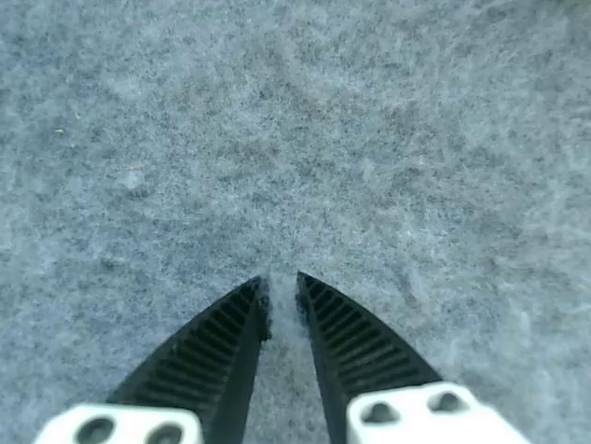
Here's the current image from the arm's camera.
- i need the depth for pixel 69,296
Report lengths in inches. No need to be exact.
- 5 in
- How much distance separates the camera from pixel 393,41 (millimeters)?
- 132 mm
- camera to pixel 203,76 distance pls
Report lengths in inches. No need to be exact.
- 5 in
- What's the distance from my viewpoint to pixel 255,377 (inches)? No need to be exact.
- 5 in
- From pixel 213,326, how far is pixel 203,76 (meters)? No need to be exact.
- 0.08 m
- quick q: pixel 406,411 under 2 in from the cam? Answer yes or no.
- no
